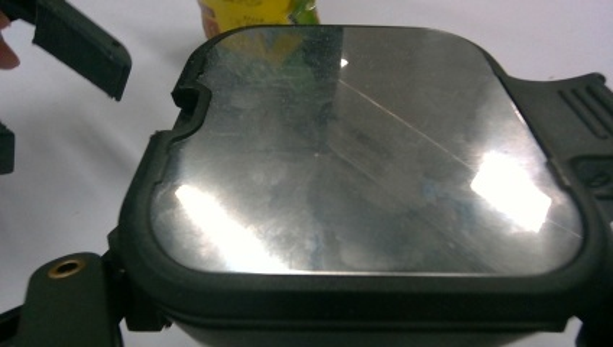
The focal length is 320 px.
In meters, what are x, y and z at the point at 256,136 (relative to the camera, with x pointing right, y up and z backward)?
(-0.013, 0.009, -0.082)

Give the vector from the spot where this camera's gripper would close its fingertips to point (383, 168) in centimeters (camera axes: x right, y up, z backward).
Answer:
(1.0, 0.8, 3.6)

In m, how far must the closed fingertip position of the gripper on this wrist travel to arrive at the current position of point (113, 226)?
0.13

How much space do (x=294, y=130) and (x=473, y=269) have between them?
0.170 feet

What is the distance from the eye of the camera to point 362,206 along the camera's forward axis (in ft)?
0.23

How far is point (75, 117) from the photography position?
0.761 feet

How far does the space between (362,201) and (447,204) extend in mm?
19

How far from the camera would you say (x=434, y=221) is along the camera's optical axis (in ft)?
0.23

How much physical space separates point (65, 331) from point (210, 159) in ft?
0.14

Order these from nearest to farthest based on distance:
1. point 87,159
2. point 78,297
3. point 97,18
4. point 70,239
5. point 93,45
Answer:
point 78,297
point 93,45
point 70,239
point 87,159
point 97,18

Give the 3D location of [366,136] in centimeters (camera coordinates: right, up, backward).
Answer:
(1.6, 0.9, -8.2)

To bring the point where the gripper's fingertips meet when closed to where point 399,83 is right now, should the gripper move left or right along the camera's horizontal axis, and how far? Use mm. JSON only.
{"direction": "right", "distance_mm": 19}

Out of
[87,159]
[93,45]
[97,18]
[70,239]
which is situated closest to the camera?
[93,45]

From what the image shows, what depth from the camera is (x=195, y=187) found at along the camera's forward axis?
7.2cm

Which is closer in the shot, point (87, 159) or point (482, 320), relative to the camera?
point (482, 320)

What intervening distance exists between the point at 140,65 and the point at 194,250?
0.839ft

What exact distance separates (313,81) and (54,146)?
21.5 cm

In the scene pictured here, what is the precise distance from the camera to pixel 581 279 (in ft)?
0.20

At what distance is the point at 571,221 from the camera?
0.07 meters

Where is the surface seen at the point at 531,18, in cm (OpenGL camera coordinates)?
(17.5, 12.0, -24.2)

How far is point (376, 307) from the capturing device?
61mm

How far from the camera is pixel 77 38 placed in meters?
0.12

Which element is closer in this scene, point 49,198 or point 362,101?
point 362,101

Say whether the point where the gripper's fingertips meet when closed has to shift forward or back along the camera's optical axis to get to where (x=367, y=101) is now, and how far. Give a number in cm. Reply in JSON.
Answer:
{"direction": "back", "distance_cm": 2.3}

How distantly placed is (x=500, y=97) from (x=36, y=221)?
236 millimetres

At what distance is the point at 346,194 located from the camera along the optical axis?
0.238 ft
